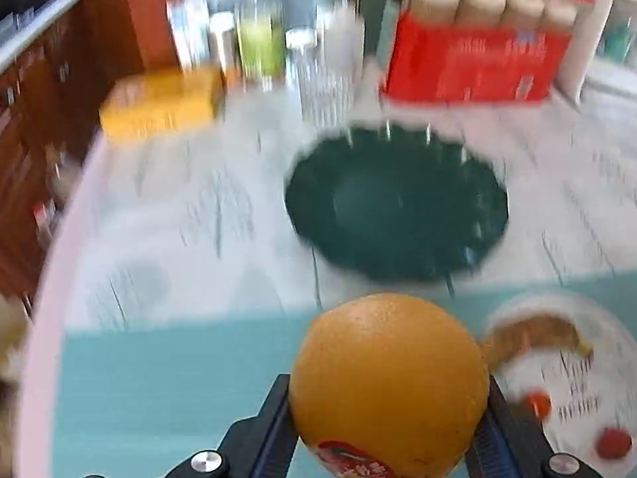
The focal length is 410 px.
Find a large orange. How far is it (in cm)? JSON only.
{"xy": [388, 397], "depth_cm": 8.5}
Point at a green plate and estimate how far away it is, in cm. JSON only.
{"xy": [316, 204], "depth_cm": 42.7}
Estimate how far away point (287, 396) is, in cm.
10.2
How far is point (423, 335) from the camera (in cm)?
9.1
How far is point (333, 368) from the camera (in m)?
0.088
